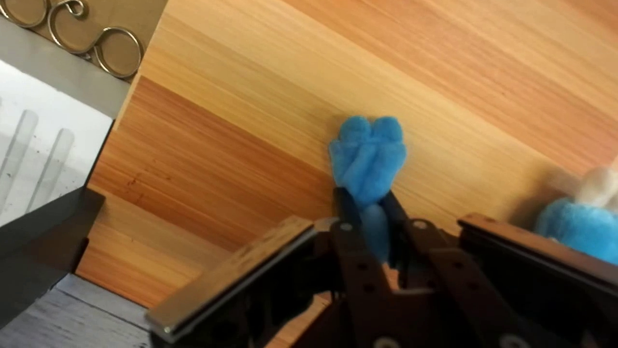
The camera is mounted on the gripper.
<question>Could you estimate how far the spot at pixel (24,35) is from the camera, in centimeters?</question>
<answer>Roughly 24.3 centimeters from the viewpoint.</answer>
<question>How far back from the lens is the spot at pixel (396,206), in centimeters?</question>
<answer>Estimated at 15.1 centimeters.</answer>
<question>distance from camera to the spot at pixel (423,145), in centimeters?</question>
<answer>18.7 centimeters, roughly.</answer>
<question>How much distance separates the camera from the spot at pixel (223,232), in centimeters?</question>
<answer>That's 19.7 centimeters.</answer>
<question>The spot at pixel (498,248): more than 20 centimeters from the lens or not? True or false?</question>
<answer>False.</answer>
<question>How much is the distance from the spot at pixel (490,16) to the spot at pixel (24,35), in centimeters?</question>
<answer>About 29.2 centimeters, straight-line.</answer>
